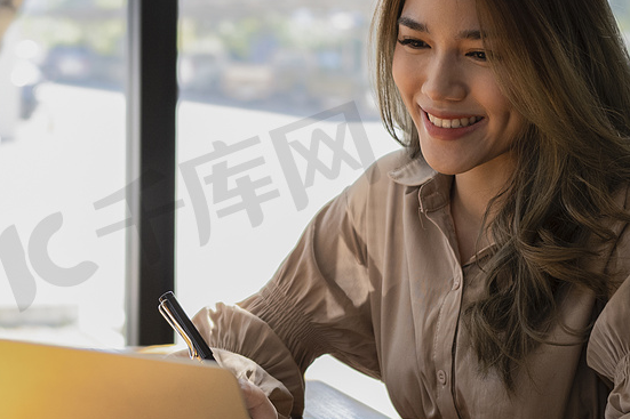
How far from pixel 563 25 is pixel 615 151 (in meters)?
0.16

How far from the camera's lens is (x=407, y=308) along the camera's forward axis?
159 centimetres

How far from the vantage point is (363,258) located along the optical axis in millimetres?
1698

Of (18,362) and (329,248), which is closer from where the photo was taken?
(18,362)

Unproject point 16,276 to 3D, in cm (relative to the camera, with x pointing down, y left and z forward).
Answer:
(15, 65, 252)

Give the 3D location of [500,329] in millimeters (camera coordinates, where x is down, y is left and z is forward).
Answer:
(140, -215, 1418)

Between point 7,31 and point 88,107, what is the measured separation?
0.24m

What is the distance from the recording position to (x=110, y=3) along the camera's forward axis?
254cm

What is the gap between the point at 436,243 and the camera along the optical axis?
1586mm

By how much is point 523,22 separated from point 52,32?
4.46 ft

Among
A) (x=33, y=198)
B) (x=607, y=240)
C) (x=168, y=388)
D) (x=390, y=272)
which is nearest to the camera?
(x=168, y=388)

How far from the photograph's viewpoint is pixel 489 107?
4.83ft

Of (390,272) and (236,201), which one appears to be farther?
(236,201)

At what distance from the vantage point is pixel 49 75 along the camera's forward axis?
2.51 metres

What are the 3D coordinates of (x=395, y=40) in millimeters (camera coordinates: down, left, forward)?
(-227, -106, 1610)

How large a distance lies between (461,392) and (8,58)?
140 cm

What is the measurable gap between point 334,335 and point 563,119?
475mm

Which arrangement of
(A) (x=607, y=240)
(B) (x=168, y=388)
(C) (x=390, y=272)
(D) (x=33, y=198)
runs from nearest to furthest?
(B) (x=168, y=388), (A) (x=607, y=240), (C) (x=390, y=272), (D) (x=33, y=198)

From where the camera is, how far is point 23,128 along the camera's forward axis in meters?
2.50

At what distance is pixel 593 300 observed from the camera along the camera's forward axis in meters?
1.39

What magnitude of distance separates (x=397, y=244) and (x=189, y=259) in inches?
41.9

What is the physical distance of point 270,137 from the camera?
2.69 meters

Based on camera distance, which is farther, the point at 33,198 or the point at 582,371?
the point at 33,198
